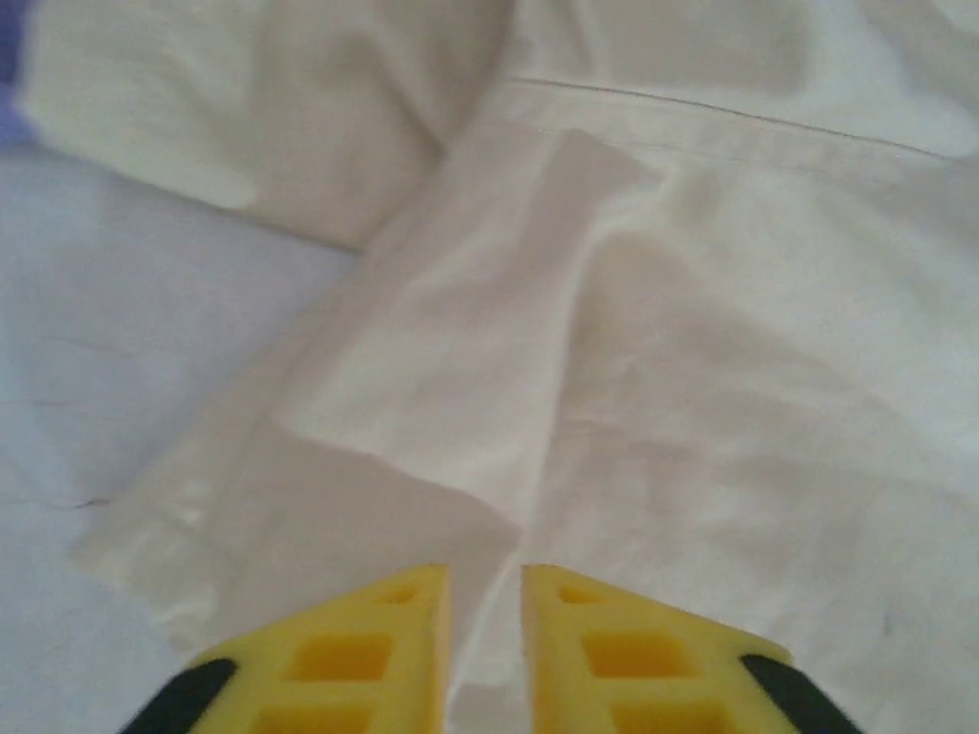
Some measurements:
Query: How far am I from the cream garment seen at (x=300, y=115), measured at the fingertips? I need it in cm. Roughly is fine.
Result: 12 cm
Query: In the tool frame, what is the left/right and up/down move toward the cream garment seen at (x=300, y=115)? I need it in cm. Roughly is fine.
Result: left: 4 cm, then up: 6 cm
